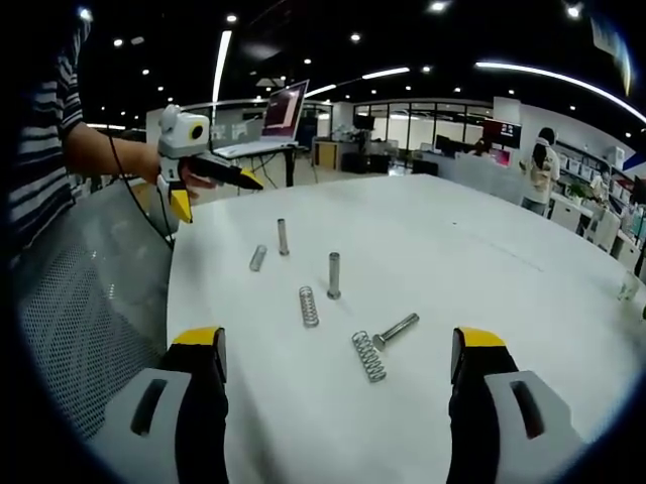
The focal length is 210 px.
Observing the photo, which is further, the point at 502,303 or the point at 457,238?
the point at 457,238

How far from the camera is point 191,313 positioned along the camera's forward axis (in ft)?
0.678

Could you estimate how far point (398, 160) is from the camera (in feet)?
17.477

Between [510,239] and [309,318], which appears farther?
[510,239]

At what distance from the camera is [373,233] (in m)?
0.411

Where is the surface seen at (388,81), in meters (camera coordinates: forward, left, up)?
(4.358, -1.500, 4.149)

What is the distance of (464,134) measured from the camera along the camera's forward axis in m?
4.058

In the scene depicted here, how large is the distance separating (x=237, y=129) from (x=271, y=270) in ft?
17.920

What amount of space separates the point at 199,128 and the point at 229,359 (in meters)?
0.293

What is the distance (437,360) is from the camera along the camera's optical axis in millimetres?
162

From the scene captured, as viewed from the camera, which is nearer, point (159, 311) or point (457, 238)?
point (159, 311)

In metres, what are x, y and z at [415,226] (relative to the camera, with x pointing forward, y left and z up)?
(0.446, -0.186, 0.028)

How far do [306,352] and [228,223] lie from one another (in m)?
0.369

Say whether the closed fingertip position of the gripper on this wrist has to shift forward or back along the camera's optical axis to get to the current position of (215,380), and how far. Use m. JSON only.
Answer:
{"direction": "back", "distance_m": 0.068}

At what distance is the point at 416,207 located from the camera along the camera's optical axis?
1.879ft

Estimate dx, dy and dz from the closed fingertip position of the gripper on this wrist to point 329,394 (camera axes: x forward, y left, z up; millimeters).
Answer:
(14, 5, -64)

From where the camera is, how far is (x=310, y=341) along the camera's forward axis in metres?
0.191

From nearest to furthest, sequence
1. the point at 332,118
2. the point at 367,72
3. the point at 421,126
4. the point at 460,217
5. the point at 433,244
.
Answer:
the point at 433,244
the point at 460,217
the point at 367,72
the point at 421,126
the point at 332,118

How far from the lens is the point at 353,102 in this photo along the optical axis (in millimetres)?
5291

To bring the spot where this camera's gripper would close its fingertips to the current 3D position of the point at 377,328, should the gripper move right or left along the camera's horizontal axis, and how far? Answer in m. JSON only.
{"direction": "right", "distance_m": 0.044}

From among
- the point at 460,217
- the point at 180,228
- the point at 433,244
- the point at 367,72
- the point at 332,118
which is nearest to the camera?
the point at 433,244

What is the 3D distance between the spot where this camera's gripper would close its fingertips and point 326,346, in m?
0.073

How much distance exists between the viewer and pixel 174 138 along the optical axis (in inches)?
8.20

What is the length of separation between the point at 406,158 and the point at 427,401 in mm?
5887

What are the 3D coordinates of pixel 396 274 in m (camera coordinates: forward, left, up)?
(0.291, -0.092, -0.051)

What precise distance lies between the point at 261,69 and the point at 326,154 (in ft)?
9.097

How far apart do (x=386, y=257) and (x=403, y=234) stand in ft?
0.338
